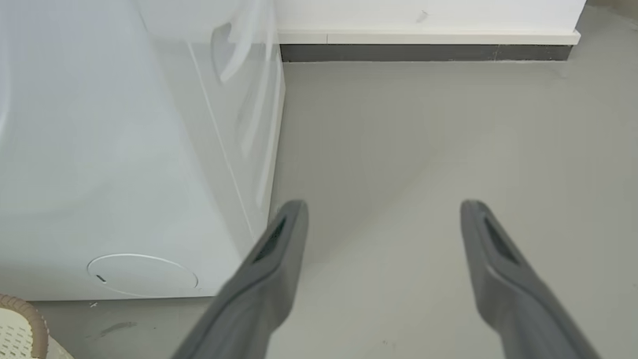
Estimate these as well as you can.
1. Between pixel x=235, y=116 and pixel x=173, y=191, what's closest to the camera? Answer in a sentence.
Pixel x=173, y=191 is the nearer one.
2. Between pixel x=408, y=304 and pixel x=283, y=301, what's closest to the camera? Answer in a sentence.
Pixel x=283, y=301 is the nearer one.
3. Between pixel x=601, y=39 and pixel x=311, y=334, what's closest to the camera? Answer in a sentence.
Pixel x=311, y=334 is the nearer one.
4. Estimate how far pixel x=235, y=116 lies from pixel x=283, y=301 in the physical scene. Answer in a sentence.
That's roughly 37.9 cm.
